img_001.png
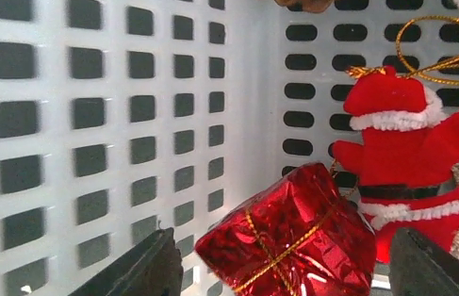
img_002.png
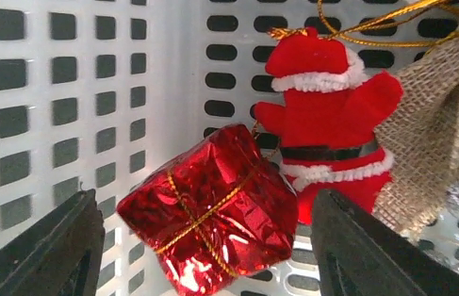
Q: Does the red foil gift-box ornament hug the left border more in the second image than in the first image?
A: yes
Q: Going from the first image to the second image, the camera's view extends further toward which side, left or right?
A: right
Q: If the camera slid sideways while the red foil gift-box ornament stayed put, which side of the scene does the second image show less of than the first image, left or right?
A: left
